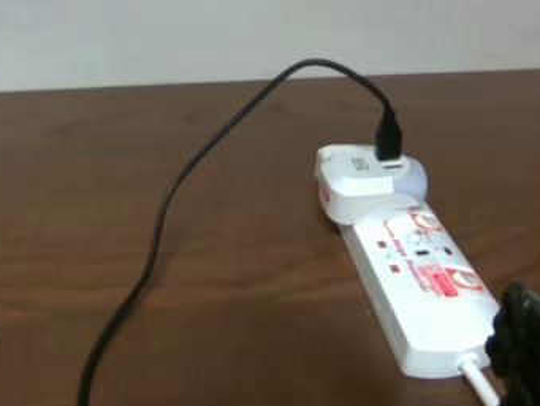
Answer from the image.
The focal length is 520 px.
Is the socket at 420,278 inside 500 millimetres of the manipulator's finger tips? Answer yes or no.
yes

